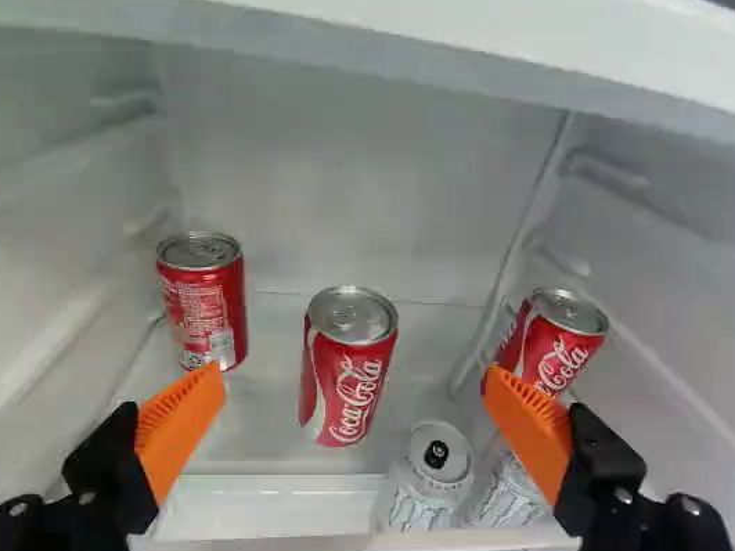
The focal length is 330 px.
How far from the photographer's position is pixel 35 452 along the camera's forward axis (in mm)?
160

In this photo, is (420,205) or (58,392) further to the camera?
(420,205)

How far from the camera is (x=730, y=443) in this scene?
18.9 cm

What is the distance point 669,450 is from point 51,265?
0.40 m

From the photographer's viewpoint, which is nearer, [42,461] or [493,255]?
[42,461]

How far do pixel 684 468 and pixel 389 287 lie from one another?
28.9cm

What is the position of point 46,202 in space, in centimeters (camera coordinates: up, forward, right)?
(3.7, 16.5, -16.5)

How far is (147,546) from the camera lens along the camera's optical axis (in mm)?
157

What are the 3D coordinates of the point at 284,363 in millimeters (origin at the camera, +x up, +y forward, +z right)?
(-115, 420, -108)

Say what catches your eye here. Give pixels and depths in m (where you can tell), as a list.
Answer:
- pale panel (317, 56)
- side red can (552, 346): 0.226 m

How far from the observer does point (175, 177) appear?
316mm

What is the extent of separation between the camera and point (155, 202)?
0.921ft

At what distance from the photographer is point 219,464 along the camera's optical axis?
0.37 m

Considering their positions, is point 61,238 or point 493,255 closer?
point 61,238

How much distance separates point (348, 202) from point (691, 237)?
0.27 m

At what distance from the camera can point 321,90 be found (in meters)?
0.30

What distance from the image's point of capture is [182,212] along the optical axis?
12.99 inches

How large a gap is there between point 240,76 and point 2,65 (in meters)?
0.18
